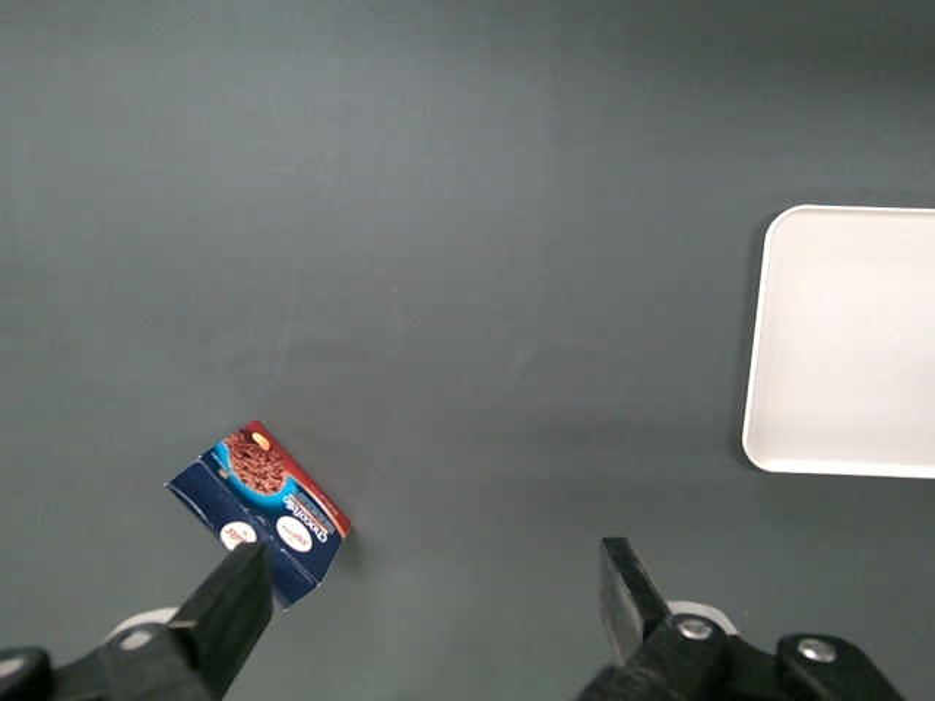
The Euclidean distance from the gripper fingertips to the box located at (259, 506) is 40 cm.
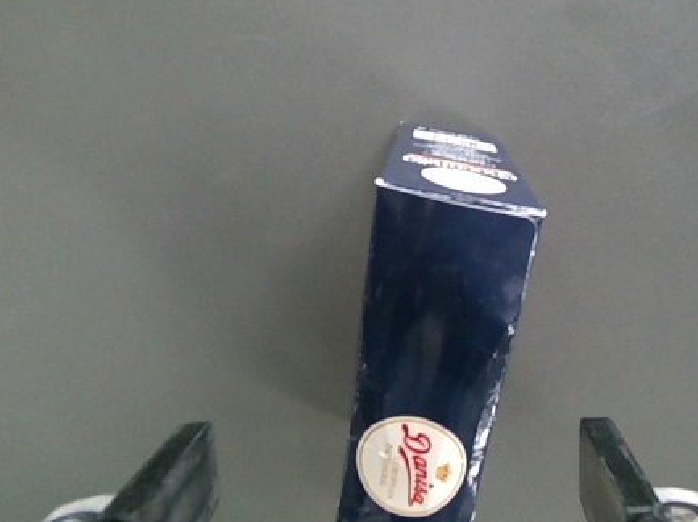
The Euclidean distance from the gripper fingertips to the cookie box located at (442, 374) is 2 cm.
